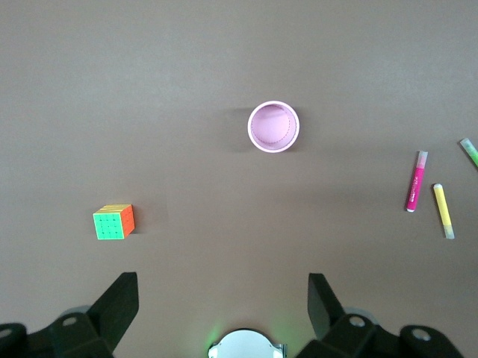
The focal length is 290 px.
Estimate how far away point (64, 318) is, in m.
0.105
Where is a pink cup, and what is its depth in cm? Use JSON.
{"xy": [272, 126], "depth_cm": 59.5}
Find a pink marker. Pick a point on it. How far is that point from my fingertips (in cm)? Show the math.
Where the fingertips would meet: at (222, 291), depth ≈ 16.4 cm
Pink marker: at (422, 156), depth ≈ 59.6 cm
Forward = object depth - fingertip depth = 59.6 - 16.4 = 43.2 cm
Right of the fingertips ≈ 38.7 cm
Down from the fingertips ≈ -11.6 cm
Total distance = √(forward² + right² + down²) = √(43.2² + 38.7² + (-11.6)²) = 59.1 cm
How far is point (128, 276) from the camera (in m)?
0.143
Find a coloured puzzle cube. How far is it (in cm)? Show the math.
Position in the image: (113, 219)
Opposite edges: (113, 204), (113, 239)
Apparent size = 239 - 204 = 35 px
Actual size ≈ 7.6 cm
Distance = focal length × actual size / apparent size = 290 × 7.6 / 35 = 63.0 cm
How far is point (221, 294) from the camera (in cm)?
70.0
